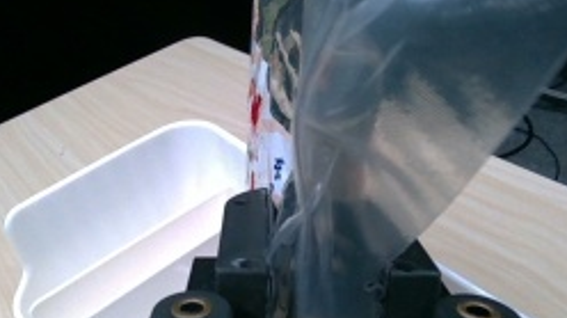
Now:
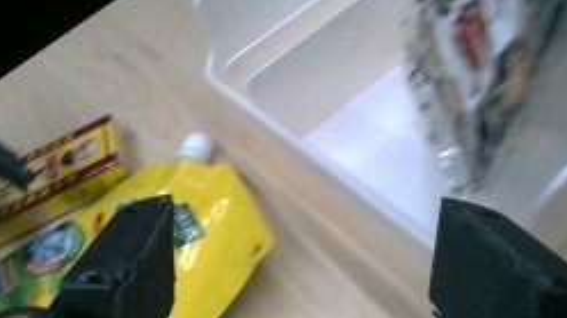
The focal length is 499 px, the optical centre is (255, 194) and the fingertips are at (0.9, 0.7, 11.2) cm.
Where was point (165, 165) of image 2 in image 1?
out of view
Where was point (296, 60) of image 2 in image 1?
[113, 317]
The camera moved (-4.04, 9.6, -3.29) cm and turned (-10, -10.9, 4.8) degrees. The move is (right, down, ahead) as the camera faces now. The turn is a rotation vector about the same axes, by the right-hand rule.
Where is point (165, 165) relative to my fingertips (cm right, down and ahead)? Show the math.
Same point in image 1: out of view, so can't triangulate
Estimated depth: about 34.4 cm
Right of the camera = (x - centre x) * depth / focal length = (165 - 255) * 34.4 / 499 = -6.2 cm
Down from the camera = (y - centre y) * depth / focal length = (165 - 194) * 34.4 / 499 = -2.0 cm
Offset = (right, down, depth) - fingertips = (-6.2, -2.0, 34.4) - (0.9, 0.7, 11.2) = (-7.1, -2.7, 23.2) cm
Would closing now pinch that exact spot? no
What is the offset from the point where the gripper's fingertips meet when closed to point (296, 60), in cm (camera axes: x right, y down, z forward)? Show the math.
Same point in image 1: (113, 317)
Lens distortion: small
Corrected for the turn = (113, 317) rotated by (10, 10.9, -4.8) degrees = (221, 232)
Disparity in y = 232 - 60 = 172 px
Pixels from centre = 232 - 194 = 38 px
Depth = (focal length * move down - pixels from centre * move ahead) / disparity = (499 * 9.6 - 38 * (-3.29)) / 172 = (4790.4 - (-125.02)) / 172 = 4915.42 / 172 = 28.6 cm
Right of the camera = (x - centre x) * depth / focal length = (296 - 255) * 28.6 / 499 = 2.3 cm
Down from the camera = (y - centre y) * depth / focal length = (60 - 194) * 28.6 / 499 = -7.7 cm
Offset = (right, down, depth) - fingertips = (2.3, -7.7, 28.6) - (0.9, 0.7, 11.2) = (1.4, -8.4, 17.4) cm
Would closing now pinch that exact spot? no
